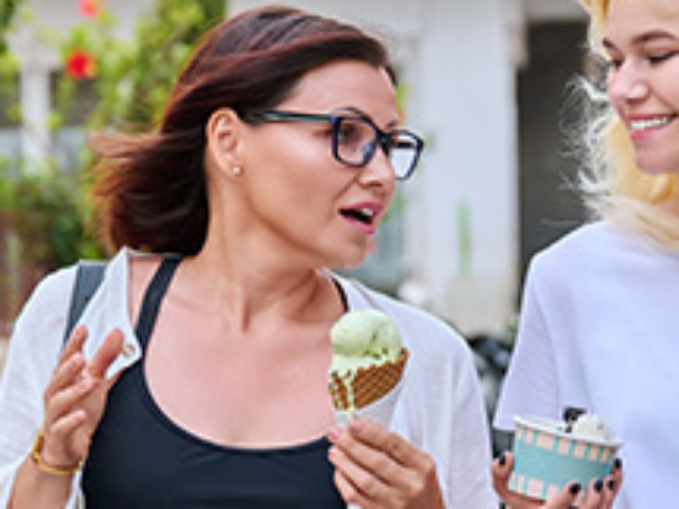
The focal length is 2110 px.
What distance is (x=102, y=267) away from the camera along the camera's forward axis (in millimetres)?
3078

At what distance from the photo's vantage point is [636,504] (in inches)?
110

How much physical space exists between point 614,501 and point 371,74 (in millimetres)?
692

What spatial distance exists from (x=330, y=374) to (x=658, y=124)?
0.56 metres

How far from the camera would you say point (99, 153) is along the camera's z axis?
329 centimetres

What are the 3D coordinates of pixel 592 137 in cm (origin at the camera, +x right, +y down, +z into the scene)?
(38, -18, 320)

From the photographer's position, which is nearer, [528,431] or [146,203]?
[528,431]

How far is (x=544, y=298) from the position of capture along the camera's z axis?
297 centimetres

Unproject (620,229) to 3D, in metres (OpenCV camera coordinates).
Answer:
(0.40, -0.04, 2.97)

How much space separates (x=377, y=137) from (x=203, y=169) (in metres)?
0.34

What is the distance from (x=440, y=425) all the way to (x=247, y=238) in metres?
0.38

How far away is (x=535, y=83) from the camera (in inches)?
1092

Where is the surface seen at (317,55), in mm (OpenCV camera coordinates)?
(-30, -276, 2945)

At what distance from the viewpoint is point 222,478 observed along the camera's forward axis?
2.81 m

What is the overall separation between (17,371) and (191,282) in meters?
0.29

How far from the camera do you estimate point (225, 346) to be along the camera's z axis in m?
2.96

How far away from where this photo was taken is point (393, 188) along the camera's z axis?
2927 mm

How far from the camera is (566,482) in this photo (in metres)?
2.58

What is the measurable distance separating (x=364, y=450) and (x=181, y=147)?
72cm
